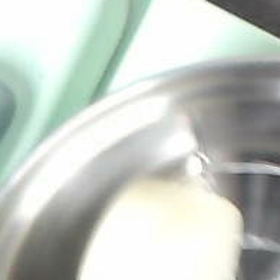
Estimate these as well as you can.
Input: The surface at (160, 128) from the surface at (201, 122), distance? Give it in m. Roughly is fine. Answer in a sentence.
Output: The Euclidean distance from the surface at (160, 128) to the surface at (201, 122) measures 0.01m.
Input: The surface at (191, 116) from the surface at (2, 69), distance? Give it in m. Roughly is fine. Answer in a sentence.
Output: The Euclidean distance from the surface at (191, 116) to the surface at (2, 69) measures 0.08m.
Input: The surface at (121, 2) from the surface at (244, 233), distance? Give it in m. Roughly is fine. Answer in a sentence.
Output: The Euclidean distance from the surface at (121, 2) to the surface at (244, 233) measures 0.09m.
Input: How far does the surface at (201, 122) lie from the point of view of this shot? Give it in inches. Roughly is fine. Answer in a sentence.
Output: Seen from the camera, the surface at (201, 122) lies at a depth of 7in.
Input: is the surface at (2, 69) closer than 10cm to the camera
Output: No
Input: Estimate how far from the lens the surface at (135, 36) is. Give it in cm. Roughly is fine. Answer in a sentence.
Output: Relative to the camera, the surface at (135, 36) sits at a depth of 23cm.
